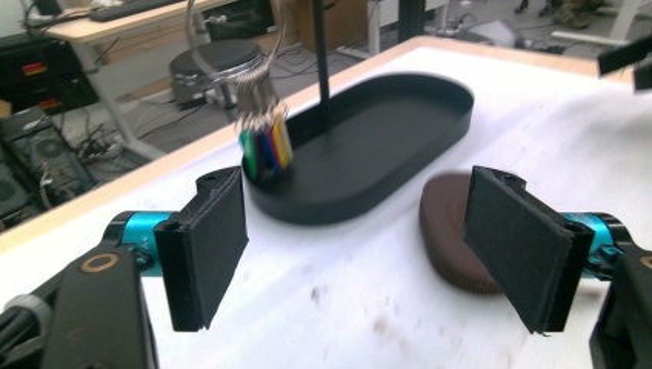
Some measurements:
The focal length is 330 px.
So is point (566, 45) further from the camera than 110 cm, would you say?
Yes.
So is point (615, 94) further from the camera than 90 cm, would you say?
No.
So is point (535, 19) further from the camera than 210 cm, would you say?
Yes.
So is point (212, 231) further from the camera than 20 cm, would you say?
No.
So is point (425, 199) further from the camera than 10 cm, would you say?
Yes.
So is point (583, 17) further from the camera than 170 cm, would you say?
Yes.
